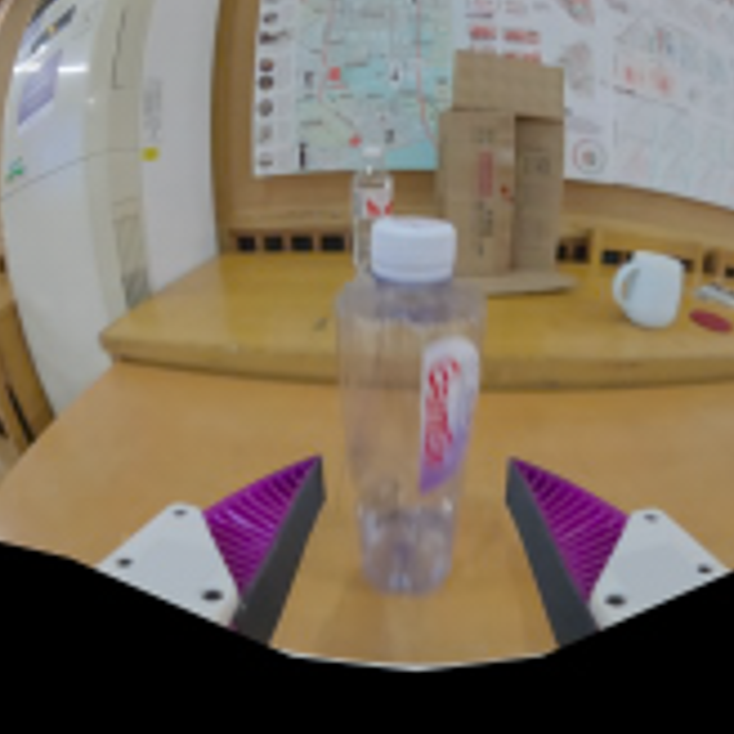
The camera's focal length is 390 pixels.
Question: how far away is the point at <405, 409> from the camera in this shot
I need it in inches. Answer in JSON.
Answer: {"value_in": 5.9}

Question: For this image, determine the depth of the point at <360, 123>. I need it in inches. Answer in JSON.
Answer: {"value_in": 28.9}

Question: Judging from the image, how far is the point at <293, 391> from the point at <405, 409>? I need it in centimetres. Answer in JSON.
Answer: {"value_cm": 32.5}

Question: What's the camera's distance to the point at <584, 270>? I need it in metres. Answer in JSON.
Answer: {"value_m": 0.717}

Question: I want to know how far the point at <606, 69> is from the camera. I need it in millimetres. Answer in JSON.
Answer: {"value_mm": 554}

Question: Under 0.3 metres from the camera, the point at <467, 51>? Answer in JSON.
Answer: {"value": false}

